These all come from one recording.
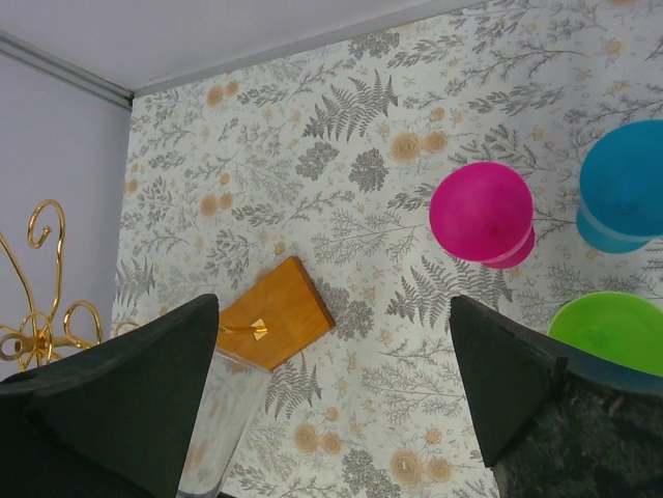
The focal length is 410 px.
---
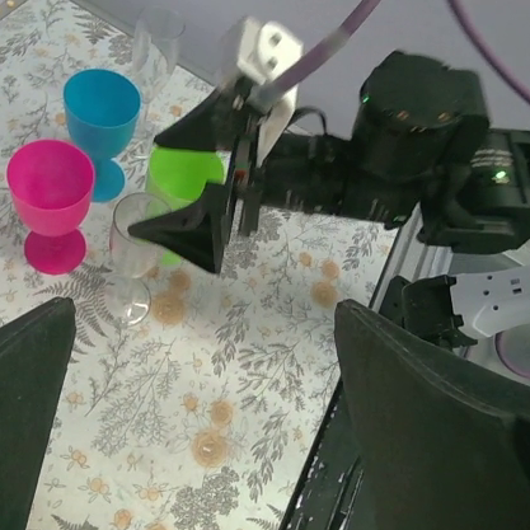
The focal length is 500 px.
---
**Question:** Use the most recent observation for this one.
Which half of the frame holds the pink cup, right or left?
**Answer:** left

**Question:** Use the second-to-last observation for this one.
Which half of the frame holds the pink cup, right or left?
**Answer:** right

